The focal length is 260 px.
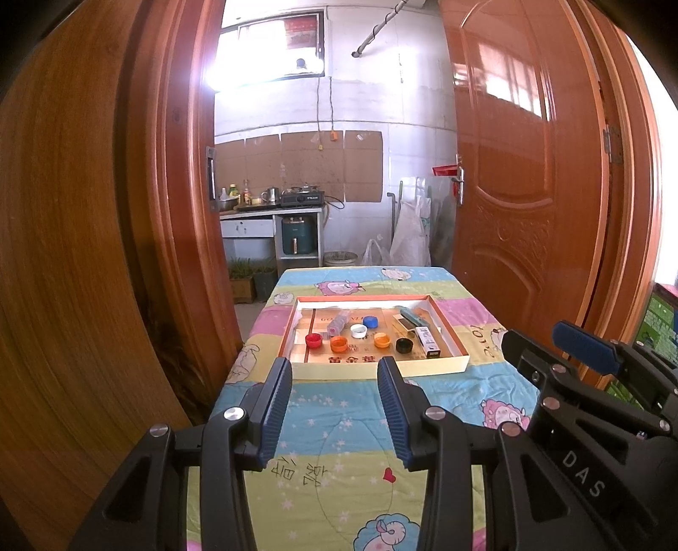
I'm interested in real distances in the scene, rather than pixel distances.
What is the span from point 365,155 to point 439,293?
1843 millimetres

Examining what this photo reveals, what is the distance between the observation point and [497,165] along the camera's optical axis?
2.472ft

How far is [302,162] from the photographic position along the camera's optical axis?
2054mm

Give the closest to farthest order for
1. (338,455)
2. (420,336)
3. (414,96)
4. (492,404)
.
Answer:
(338,455) < (492,404) < (420,336) < (414,96)

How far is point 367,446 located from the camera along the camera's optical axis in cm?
27.0

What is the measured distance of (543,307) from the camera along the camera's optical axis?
1.967ft

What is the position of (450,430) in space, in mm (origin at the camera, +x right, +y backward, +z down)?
(35, -67, 41)

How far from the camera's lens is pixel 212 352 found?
1.174 ft

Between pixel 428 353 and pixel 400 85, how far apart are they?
245.4cm

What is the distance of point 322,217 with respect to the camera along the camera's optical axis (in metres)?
1.868

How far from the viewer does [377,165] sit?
2.068 meters

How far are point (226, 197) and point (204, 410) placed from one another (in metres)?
2.244

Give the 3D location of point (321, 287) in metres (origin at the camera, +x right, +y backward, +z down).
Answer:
(-0.042, -0.707, -0.025)

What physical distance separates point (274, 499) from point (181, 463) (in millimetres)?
209

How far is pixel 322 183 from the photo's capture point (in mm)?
2129

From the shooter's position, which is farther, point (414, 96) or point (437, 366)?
point (414, 96)

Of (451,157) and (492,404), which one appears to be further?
(451,157)
